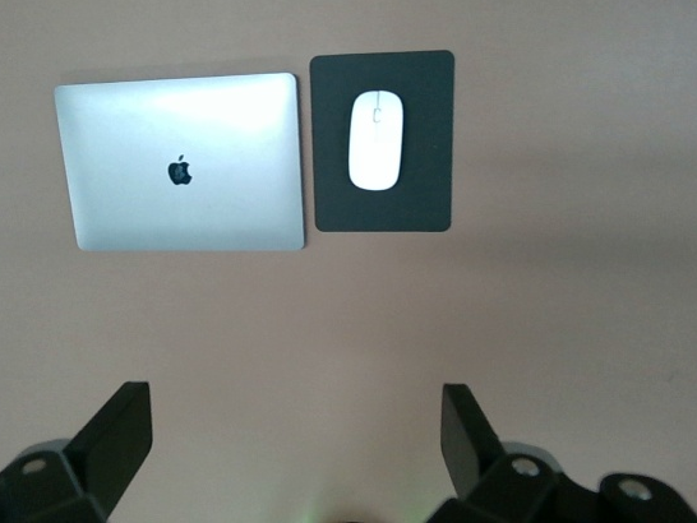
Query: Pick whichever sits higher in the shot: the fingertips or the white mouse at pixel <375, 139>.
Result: the white mouse at pixel <375, 139>
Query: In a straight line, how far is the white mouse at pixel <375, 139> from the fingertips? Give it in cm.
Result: approximately 42.8cm
